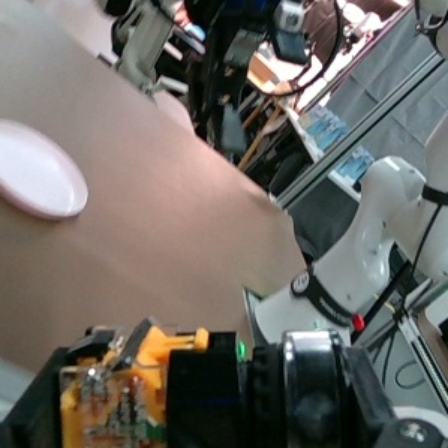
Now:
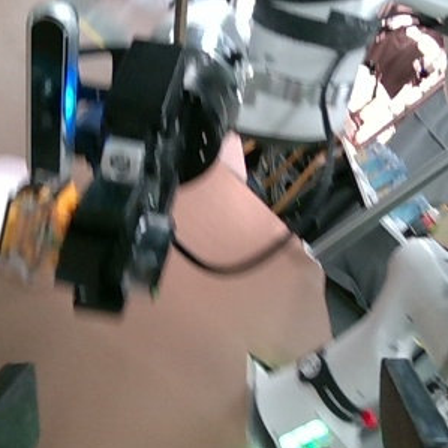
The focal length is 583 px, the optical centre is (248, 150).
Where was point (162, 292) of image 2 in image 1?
[158, 236]
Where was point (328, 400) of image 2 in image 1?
[323, 309]
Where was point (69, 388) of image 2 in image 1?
[98, 311]
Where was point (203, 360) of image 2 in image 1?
[204, 290]
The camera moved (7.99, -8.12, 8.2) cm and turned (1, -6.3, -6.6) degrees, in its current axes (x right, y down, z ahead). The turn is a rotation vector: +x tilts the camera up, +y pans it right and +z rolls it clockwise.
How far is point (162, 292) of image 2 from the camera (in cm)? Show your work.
In image 1: (158, 236)
Lens distortion: small
Corrected for the turn = (158, 236) rotated by (-1, 6.3, 6.6) degrees = (213, 238)
Parallax in y = 238 - 292 = -54 px
Pixels from centre = 238 - 150 = 88 px
Depth = (focal length * move down - pixels from centre * move ahead) / parallax = (583 * (-8.12) - 88 * 8.2) / (-54) = (-4733.96 - 721.6) / (-54) = -5455.56 / (-54) = 101.0 cm
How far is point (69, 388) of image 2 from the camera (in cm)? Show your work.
In image 1: (98, 311)
Lens distortion: small
Corrected for the turn = (98, 311) rotated by (-1, 6.3, 6.6) degrees = (146, 304)
Parallax in y = 304 - 388 = -84 px
Pixels from centre = 304 - 150 = 154 px
Depth = (focal length * move down - pixels from centre * move ahead) / parallax = (583 * (-8.12) - 154 * 8.2) / (-84) = (-4733.96 - 1262.8) / (-84) = -5996.76 / (-84) = 71.4 cm
